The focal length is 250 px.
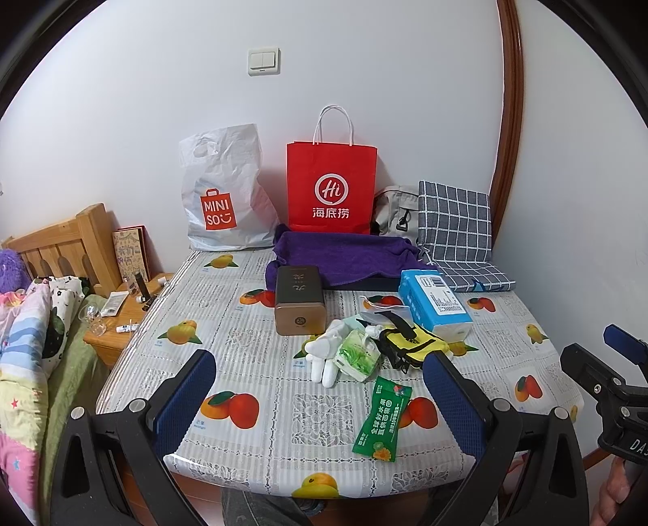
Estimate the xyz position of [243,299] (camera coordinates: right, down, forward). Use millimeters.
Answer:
(-151, 37, 478)

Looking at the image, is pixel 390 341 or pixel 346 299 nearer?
pixel 390 341

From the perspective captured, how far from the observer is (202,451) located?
9.08 inches

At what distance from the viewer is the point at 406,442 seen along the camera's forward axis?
0.841 ft

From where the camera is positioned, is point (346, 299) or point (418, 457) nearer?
point (418, 457)

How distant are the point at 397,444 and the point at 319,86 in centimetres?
79.8

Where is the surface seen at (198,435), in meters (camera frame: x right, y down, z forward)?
(-0.156, 0.199, 0.248)

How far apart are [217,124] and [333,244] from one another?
49.7 centimetres

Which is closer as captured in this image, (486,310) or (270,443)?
(270,443)

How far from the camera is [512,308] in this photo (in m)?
0.480

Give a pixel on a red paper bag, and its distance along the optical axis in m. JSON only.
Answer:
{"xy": [332, 190], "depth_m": 0.609}

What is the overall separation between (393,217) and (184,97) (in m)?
0.728

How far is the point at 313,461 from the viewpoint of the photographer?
237mm

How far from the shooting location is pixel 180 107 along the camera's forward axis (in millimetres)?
524

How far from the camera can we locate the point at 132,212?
0.699 m

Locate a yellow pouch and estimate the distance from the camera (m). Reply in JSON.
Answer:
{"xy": [413, 344], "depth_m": 0.340}

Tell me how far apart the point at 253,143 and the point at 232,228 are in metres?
0.210

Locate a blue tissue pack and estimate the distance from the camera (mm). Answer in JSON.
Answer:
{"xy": [433, 304], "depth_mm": 400}

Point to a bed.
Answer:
(24, 344)

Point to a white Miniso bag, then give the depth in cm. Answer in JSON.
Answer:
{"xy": [223, 194], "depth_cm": 51.6}

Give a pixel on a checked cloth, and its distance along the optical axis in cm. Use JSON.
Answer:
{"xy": [454, 227], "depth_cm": 60.2}

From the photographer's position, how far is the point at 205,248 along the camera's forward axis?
62.2 centimetres

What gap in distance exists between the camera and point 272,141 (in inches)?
24.43
